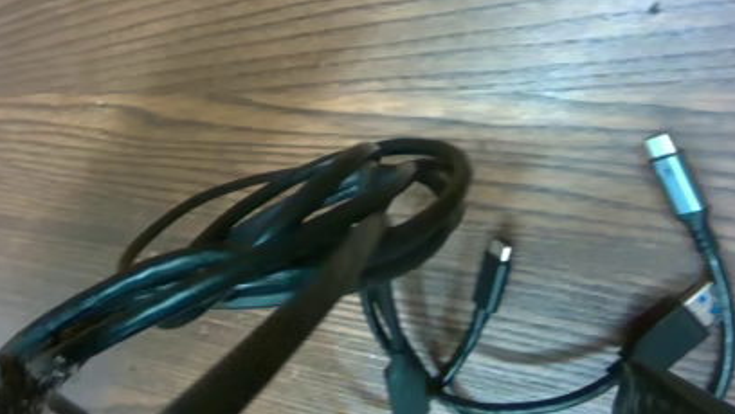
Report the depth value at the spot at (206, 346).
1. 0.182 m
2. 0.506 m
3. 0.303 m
3
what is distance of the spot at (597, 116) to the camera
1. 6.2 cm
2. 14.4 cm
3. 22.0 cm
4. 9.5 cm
3
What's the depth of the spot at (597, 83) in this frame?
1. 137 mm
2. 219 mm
2
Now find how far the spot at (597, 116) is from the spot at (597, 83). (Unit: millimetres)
12 mm
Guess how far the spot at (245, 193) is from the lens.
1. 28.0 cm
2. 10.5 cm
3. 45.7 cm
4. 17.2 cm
1
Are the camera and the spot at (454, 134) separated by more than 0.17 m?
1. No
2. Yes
2
